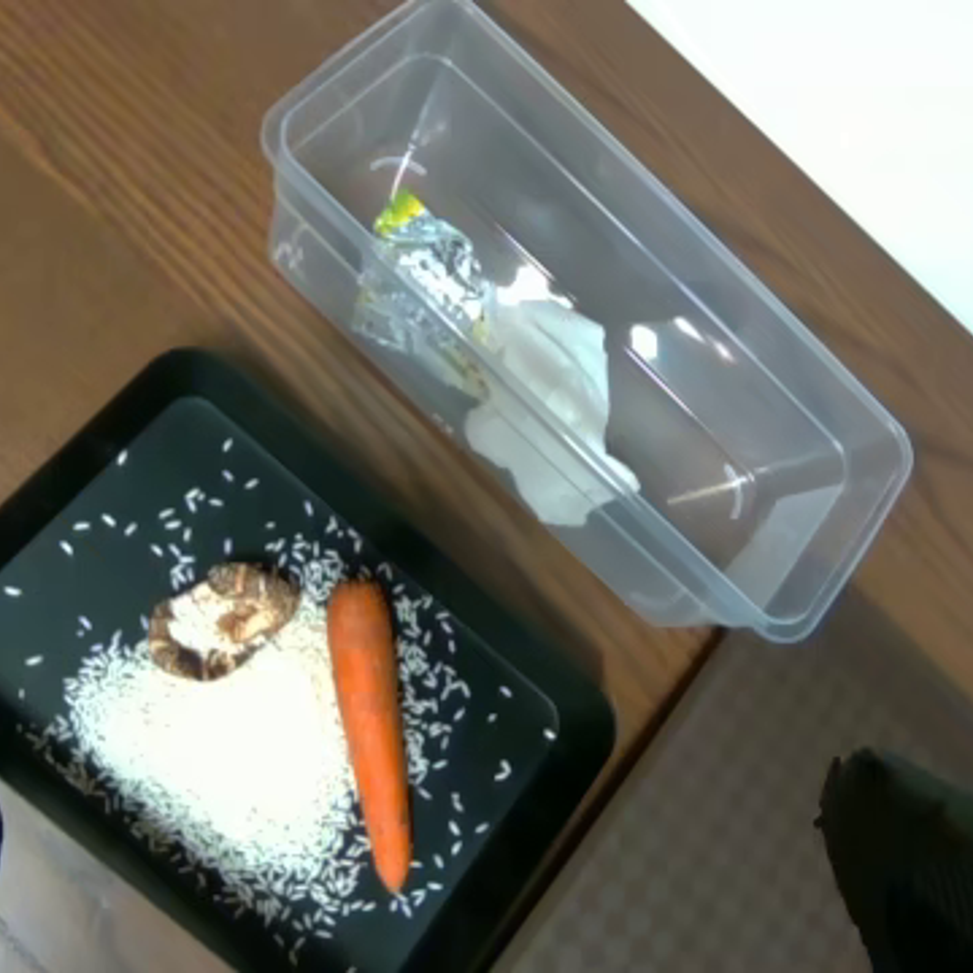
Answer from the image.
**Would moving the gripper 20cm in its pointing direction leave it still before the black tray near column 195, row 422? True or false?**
True.

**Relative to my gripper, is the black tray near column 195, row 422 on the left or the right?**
Left.

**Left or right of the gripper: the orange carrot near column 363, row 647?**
Left.

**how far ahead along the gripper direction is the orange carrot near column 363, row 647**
0.247m.

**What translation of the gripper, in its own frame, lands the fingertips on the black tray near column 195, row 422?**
Left: 0.104m, then down: 0.084m, then forward: 0.317m.

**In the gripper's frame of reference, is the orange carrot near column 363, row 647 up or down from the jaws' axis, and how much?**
Down: 0.162m.

